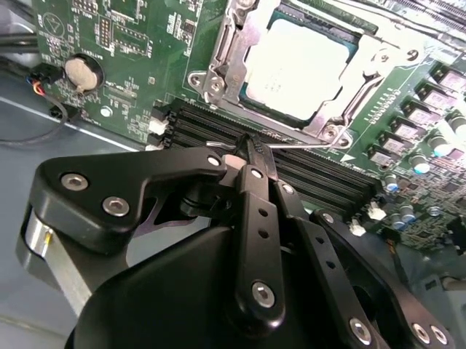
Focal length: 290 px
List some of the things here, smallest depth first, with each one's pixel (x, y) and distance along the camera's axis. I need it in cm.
silver cylindrical capacitor: [458, 123], 14.7 cm
silver cylindrical capacitor: [439, 145], 15.5 cm
green motherboard: [146, 51], 16.1 cm
silver cylindrical capacitor: [419, 163], 16.5 cm
black cable connector: [44, 73], 17.1 cm
silver cylindrical capacitor: [391, 181], 17.9 cm
silver cylindrical capacitor: [105, 111], 19.3 cm
black cable connector: [55, 112], 19.3 cm
silver cylindrical capacitor: [435, 211], 19.4 cm
silver cylindrical capacitor: [406, 212], 19.4 cm
black RAM slot: [322, 182], 19.7 cm
silver cylindrical capacitor: [397, 223], 19.9 cm

